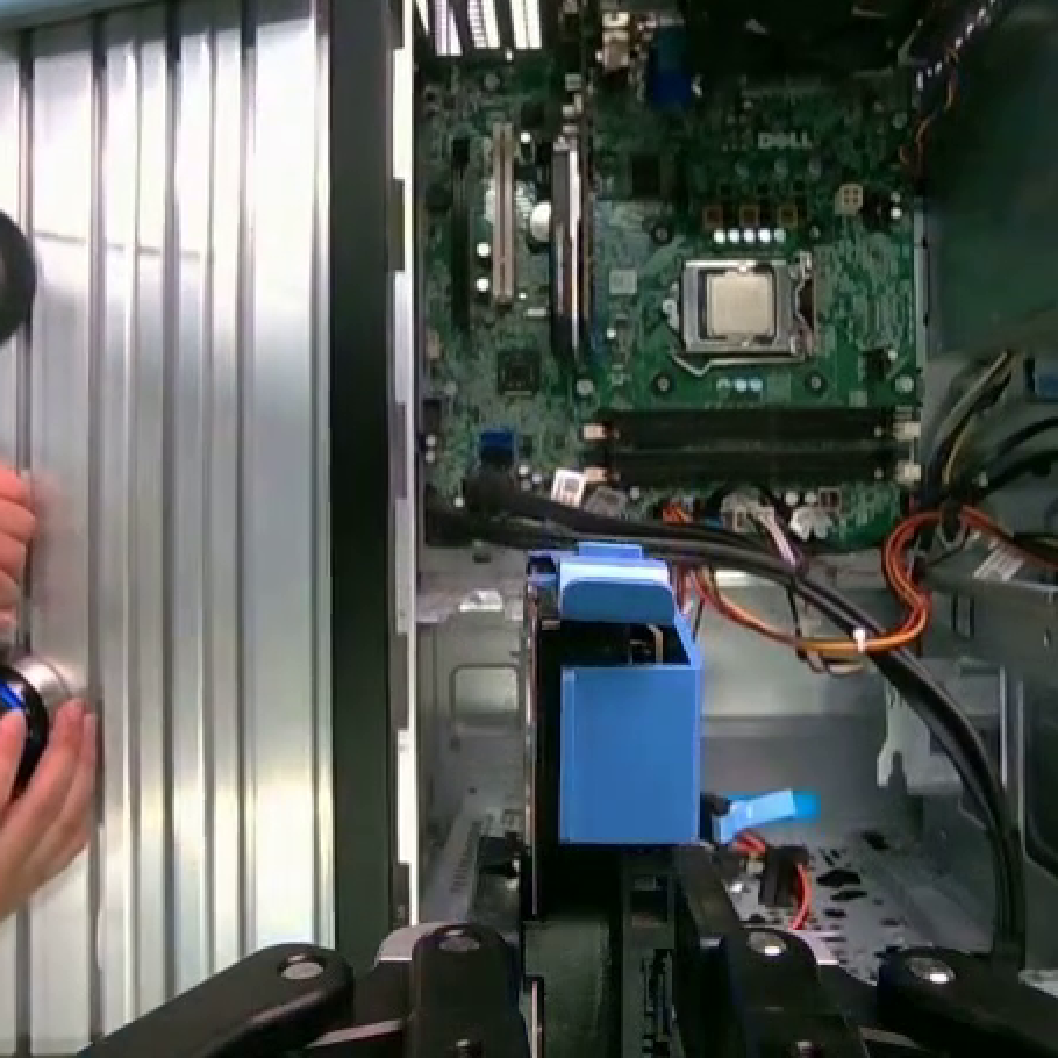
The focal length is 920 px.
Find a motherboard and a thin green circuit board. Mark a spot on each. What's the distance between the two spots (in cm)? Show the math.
Motherboard: pixel (668, 294), depth ≈ 45.2 cm
Thin green circuit board: pixel (745, 175), depth ≈ 45.0 cm
Gap across the image ≈ 6.9 cm
Depth gap = 45.2 − 45.0 = 0.2 cm
Total distance = √(gap across the image² + depth gap²) = √(6.9² + 0.2²) = 6.9 cm
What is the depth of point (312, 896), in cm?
47.5
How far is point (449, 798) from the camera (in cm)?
46.4
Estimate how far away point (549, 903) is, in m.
0.138
